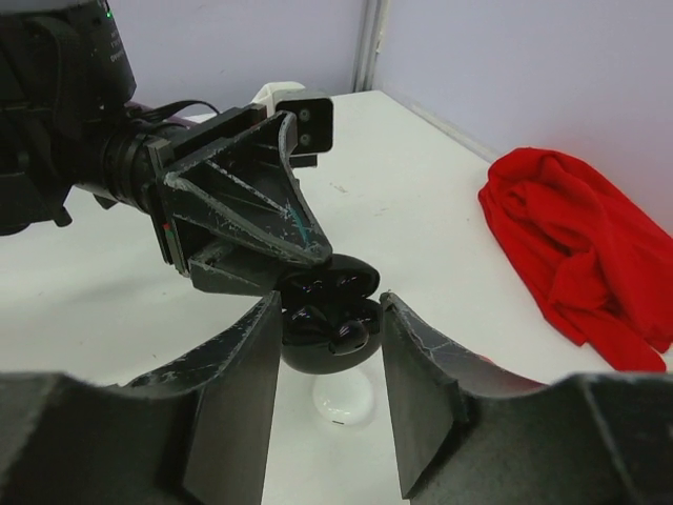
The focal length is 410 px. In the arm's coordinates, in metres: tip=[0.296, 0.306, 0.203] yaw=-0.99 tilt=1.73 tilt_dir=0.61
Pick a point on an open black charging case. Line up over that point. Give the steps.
Open black charging case: pixel (326, 342)
Where the gripper would land: (322, 345)
Offset right in the picture ≈ 0.001 m
Offset up in the picture ≈ -0.001 m
Picture right, in the arm's axes = (cos(yaw), sin(yaw)) = (cos(-0.99), sin(-0.99)) = (0.549, -0.836)
Picture up, in the arm's axes = (-sin(yaw), cos(yaw)) = (0.836, 0.549)
Move = offset right × picture right + offset up × picture up = 0.001 × (0.549, -0.836) + (-0.001) × (0.836, 0.549) = (0.000, -0.001) m
New position = tip + move = (0.296, 0.306) + (0.000, -0.001) = (0.296, 0.305) m
Distance to move = √(0.000² + (-0.001)²) = 0.001 m
Lined up before moving (within 0.02 m)? 0.001 < 0.02, so yes
